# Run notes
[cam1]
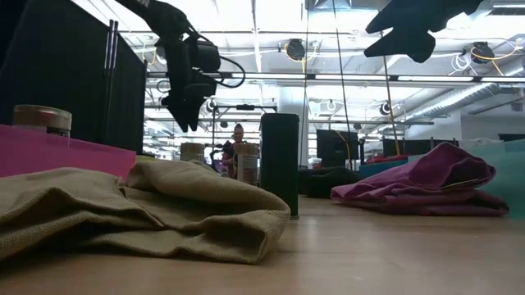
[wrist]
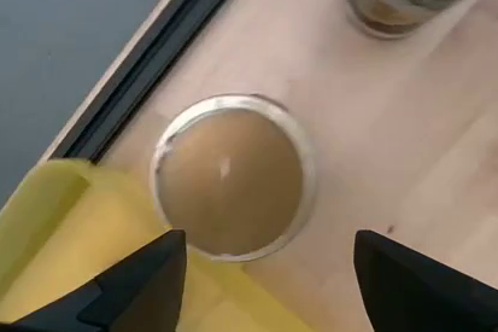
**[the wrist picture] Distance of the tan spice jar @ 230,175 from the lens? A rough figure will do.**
The distance from the camera to the tan spice jar @ 230,175 is 133 mm.

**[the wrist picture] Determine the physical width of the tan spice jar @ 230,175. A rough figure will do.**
The real width of the tan spice jar @ 230,175 is roughly 56 mm.

